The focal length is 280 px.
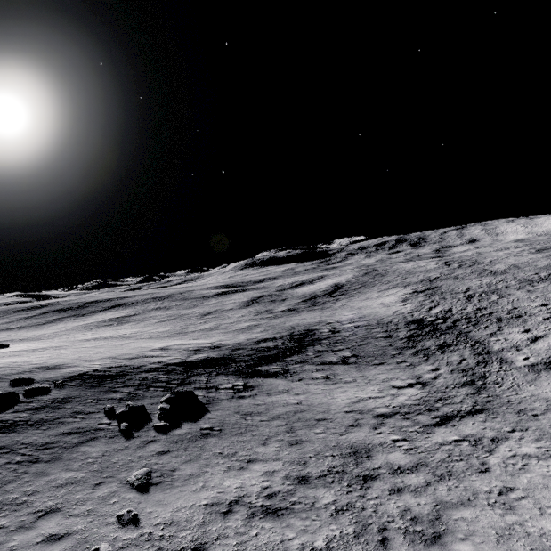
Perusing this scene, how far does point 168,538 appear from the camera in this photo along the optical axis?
6.94 meters

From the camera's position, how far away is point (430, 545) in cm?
698

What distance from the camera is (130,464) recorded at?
9.91 meters

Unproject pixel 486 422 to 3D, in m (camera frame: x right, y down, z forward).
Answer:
(10.32, 7.23, 13.80)

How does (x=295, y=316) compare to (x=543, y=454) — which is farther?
(x=295, y=316)

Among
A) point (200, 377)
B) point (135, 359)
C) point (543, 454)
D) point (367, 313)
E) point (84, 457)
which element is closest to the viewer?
point (84, 457)

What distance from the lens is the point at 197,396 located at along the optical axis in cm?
1656

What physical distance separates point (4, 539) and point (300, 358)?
67.0ft

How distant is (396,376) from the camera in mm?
20608

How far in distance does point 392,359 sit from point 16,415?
79.7 feet

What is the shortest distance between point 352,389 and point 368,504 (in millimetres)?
10369

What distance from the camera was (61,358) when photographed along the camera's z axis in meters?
22.5

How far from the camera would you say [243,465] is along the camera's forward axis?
1038cm

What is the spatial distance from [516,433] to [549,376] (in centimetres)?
841

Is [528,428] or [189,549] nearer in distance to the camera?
[189,549]

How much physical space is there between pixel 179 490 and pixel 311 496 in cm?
409

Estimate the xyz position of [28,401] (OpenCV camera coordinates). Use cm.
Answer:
(-1235, 635, 1428)

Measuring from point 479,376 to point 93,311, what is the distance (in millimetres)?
84291

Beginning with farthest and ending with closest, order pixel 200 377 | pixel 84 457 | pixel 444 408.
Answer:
1. pixel 200 377
2. pixel 444 408
3. pixel 84 457

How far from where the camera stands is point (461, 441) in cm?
1232

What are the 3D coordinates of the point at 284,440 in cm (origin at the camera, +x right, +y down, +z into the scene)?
(40, 721, 1233)

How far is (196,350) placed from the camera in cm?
2731

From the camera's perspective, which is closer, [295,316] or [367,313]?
[367,313]
